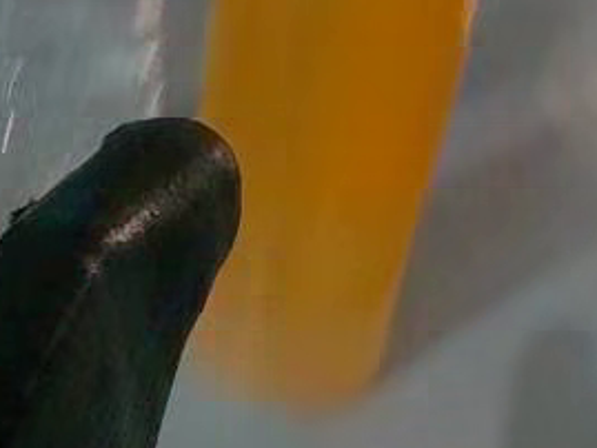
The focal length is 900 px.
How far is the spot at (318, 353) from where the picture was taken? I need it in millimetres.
~191 mm

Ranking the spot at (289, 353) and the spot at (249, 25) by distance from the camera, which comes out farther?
The spot at (289, 353)

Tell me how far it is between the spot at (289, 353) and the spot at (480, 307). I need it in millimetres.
~55 mm

